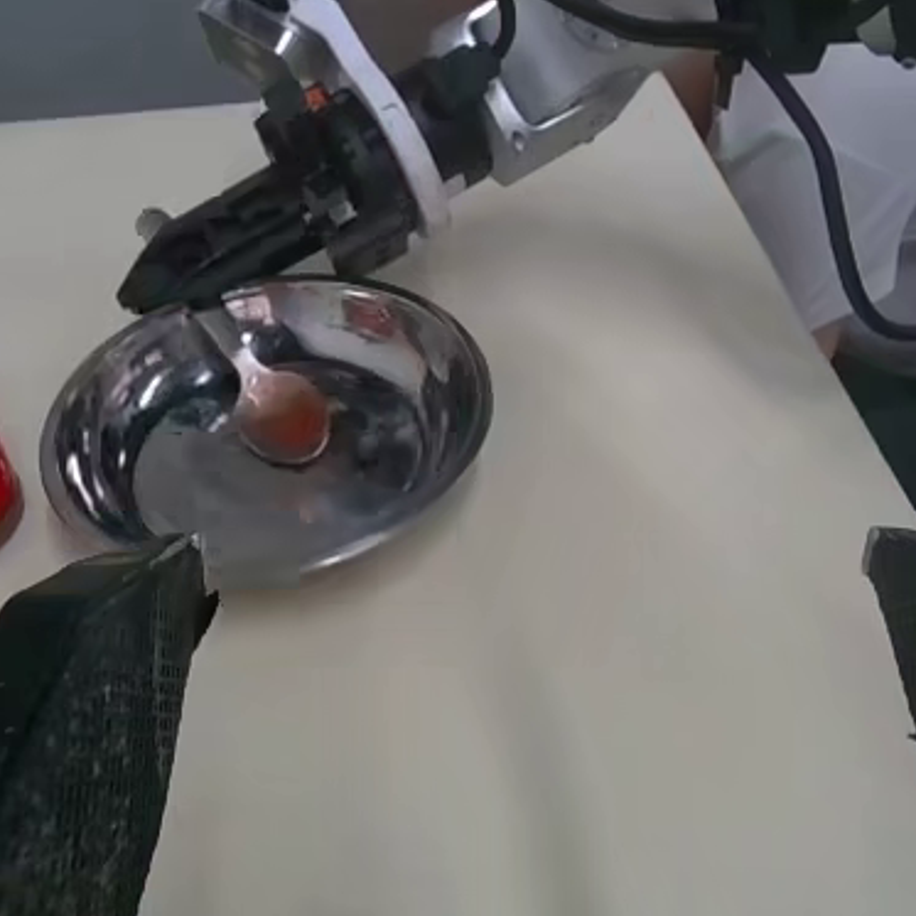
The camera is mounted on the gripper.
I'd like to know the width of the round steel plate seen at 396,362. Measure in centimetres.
It's about 13.6 centimetres across.
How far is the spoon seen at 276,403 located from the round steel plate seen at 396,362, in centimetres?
It comes to 4.3 centimetres.
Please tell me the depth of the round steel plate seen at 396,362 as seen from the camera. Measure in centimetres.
I'd estimate 32.9 centimetres.
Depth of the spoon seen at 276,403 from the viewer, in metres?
That's 0.320 metres.
